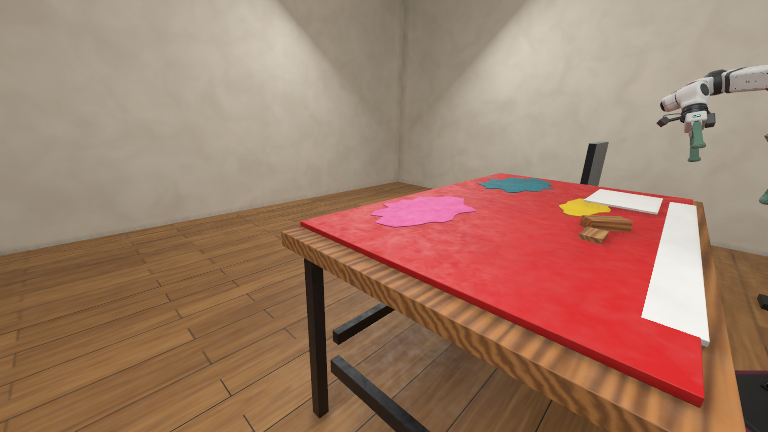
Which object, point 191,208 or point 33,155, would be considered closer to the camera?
point 33,155

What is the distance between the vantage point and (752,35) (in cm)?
260.5

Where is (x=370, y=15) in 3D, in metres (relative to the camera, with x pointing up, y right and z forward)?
(2.923, -0.197, 4.454)

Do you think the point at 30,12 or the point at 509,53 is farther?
the point at 509,53

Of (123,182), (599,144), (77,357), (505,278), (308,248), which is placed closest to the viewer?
(505,278)

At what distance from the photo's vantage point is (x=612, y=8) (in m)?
3.18

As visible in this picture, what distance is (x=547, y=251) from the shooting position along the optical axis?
2.722ft

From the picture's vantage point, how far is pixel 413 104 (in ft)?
16.88

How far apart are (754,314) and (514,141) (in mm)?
2804

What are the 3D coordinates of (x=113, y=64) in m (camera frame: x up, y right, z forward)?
(1.311, -2.341, 2.644)

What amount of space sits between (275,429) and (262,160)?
127.06 inches

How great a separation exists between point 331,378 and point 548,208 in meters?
1.19

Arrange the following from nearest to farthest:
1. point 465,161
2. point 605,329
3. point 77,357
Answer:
point 605,329 < point 77,357 < point 465,161

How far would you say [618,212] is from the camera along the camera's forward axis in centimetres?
121.9

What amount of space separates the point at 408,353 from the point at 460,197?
0.81 meters

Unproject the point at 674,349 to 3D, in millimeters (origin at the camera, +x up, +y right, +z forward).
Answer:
(-208, 453, 477)

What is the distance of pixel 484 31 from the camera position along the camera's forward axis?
13.495 ft

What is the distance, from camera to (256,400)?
49.18 inches

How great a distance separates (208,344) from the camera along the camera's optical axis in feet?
5.08

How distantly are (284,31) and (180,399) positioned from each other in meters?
3.79

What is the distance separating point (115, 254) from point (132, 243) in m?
0.23

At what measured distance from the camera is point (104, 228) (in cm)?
284.7

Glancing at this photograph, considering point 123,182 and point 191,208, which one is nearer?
point 123,182
